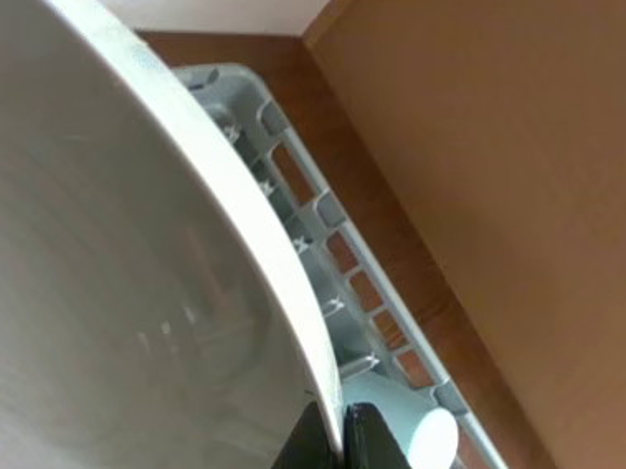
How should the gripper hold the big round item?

Grip it firmly but gently by its rim and keep it steady so it doesn't slip or knock against anything.

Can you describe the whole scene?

A large, pale, shiny plate with a white rim fills the left side, and the dark gripper tips are at the bottom edge. Behind it is a grey plastic rack with open slots, with a pale blue cylindrical object near its lower end. The rack rests on a brown wood-like surface beside a plain tan panel.

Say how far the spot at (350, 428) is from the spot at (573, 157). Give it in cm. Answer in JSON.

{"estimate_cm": 55.2}

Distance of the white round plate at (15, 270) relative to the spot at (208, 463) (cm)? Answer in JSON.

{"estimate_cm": 6.9}

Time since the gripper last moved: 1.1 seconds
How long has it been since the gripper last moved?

It has been 1.1 seconds since the gripper last moved.

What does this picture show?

A close-up from a gripper's camera shows a large pale plate at the gripper's dark tips, with a grey plastic rack behind it.

